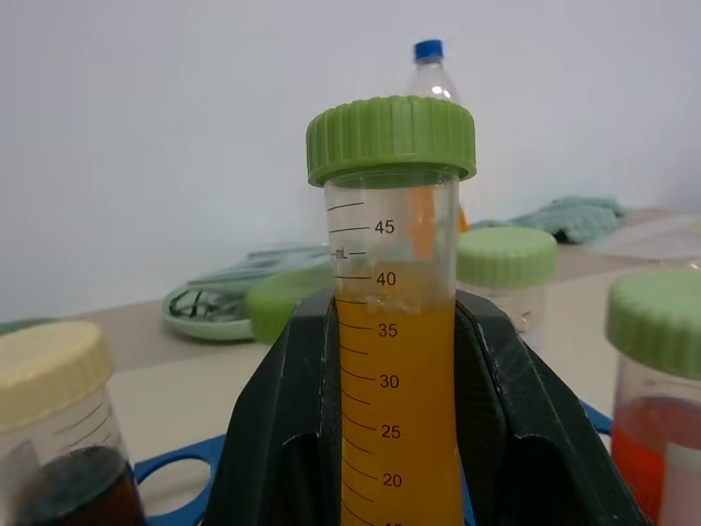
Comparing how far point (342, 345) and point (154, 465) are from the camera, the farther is point (154, 465).
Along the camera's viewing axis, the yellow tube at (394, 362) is 8.3 cm out.
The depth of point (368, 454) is 8.9 cm.
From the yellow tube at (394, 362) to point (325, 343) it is 1.6 cm.
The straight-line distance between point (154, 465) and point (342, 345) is 11.9 cm.
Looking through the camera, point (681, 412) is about 9.2 cm away.
